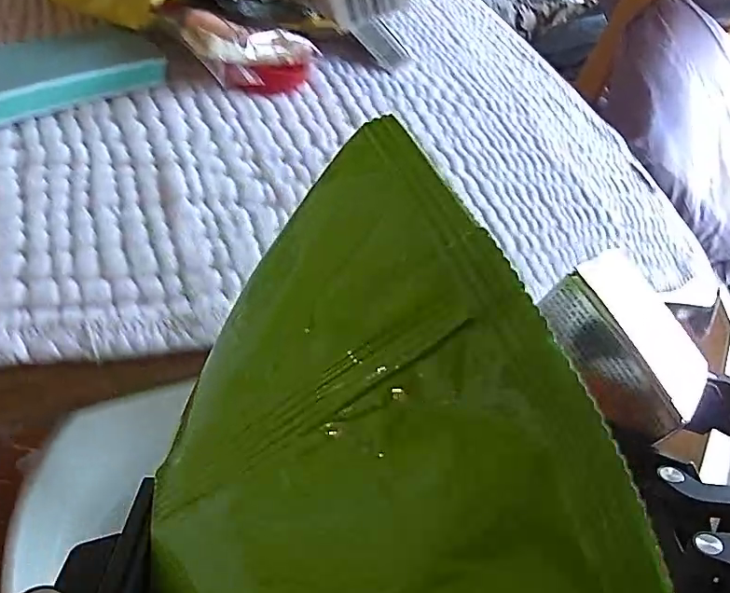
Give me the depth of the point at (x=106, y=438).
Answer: 22.2 cm
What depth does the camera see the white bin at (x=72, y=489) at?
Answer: 20.1 cm
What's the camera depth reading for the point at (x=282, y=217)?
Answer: 21.0 cm
